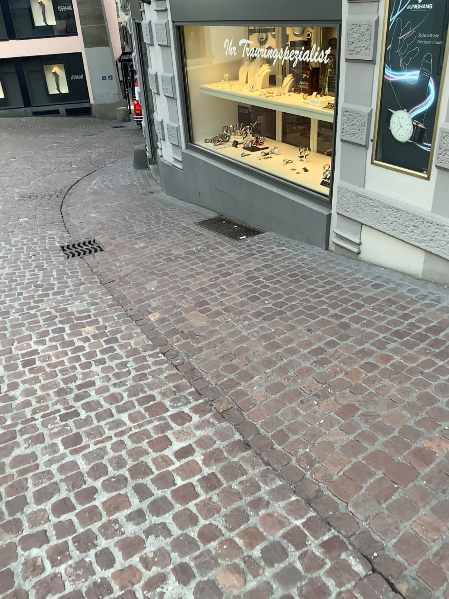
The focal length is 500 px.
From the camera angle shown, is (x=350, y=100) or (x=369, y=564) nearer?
(x=369, y=564)

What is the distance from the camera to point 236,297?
11.8 feet

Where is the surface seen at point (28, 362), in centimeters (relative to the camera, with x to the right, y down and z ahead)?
(-118, 42, 303)

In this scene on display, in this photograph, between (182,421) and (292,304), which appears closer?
(182,421)

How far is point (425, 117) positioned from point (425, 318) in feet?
3.99

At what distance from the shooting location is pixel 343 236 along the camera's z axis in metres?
3.97

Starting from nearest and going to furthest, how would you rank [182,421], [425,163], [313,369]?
[182,421], [313,369], [425,163]

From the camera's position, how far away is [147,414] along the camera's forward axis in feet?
8.16

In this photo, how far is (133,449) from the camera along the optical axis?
2.25m

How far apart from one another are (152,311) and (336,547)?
219 cm

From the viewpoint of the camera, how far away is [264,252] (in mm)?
4332

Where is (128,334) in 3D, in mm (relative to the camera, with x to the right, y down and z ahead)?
(-624, 274, 3287)

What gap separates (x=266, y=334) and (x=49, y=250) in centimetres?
284

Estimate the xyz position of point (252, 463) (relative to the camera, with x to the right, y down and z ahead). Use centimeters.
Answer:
(12, 72, 213)

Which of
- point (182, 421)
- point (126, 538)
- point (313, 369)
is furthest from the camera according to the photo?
point (313, 369)

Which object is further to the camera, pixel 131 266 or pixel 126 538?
pixel 131 266

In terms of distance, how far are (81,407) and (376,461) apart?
1454mm

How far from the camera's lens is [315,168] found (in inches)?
189

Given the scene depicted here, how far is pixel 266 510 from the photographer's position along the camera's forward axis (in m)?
1.89

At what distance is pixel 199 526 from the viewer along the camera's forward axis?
6.03 feet

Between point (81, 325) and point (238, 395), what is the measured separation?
4.63 feet

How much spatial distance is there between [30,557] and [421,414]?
166 cm

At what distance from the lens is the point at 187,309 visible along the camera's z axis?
3543 mm
